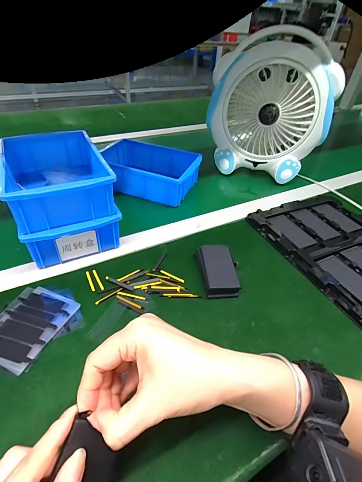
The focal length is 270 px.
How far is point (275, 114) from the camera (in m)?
0.551
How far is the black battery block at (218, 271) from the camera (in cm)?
39.2
